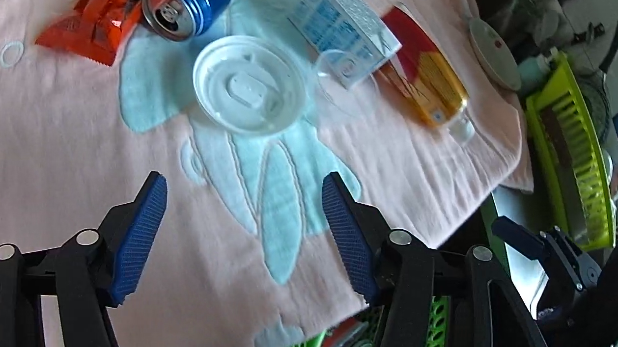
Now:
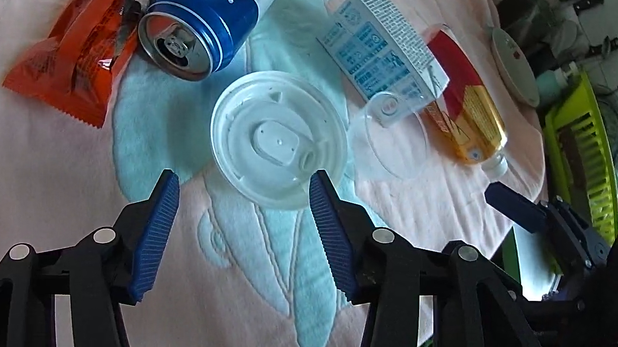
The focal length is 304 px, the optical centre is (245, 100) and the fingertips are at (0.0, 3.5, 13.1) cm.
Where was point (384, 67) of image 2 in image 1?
[341, 35]
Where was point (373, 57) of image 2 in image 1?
[331, 27]
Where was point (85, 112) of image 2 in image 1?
[101, 55]
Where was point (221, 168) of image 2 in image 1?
[201, 104]
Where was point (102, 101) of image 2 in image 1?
[114, 48]
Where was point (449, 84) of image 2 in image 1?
[402, 49]
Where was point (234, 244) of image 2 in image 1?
[210, 166]
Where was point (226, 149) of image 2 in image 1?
[206, 92]
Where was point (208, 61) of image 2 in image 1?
[192, 24]
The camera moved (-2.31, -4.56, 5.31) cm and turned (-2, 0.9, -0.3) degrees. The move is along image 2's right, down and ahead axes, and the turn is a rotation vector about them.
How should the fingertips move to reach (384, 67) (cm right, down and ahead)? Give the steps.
Same point in image 1: (341, 35)
Lens distortion: too large to triangulate
Depth by eye ≈ 22.1 cm
Right of the camera ≈ 11.0 cm
Down from the camera ≈ -2.6 cm
Offset = (right, down, depth) − fingertips = (11.0, -2.6, 22.1) − (0.0, 3.5, 13.1) = (11.0, -6.1, 9.0) cm
Would closing now pinch that exact spot? no
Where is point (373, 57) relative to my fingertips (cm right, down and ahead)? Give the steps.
Same point in image 1: (331, 27)
Lens distortion: too large to triangulate
Depth by eye ≈ 22.6 cm
Right of the camera ≈ 10.2 cm
Down from the camera ≈ -3.4 cm
Offset = (right, down, depth) − fingertips = (10.2, -3.4, 22.6) − (0.0, 3.5, 13.1) = (10.2, -6.9, 9.5) cm
Would closing now pinch that exact spot? no
